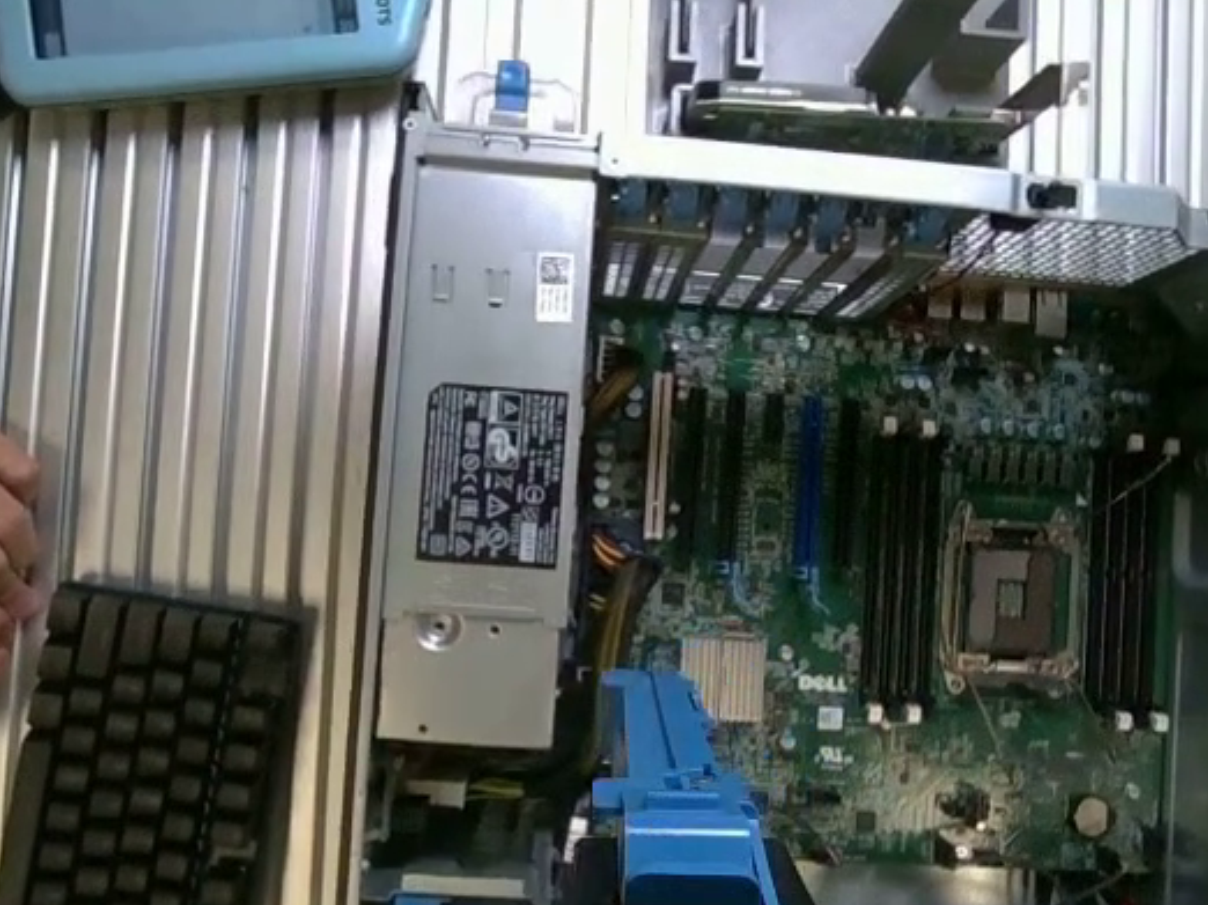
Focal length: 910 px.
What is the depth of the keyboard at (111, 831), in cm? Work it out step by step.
Actual size ≈ 12.1 cm
Endpoints: (10, 811), (255, 860)
Size in pixels = √((255 - 10)² + (860 - 811)²) = 250 px
Distance from the camera = focal length × actual size / size in pixels = 910 × 12.1 / 250 = 44.0 cm
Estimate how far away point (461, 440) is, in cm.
32.9
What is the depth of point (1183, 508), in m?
0.494
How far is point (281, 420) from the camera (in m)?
0.491
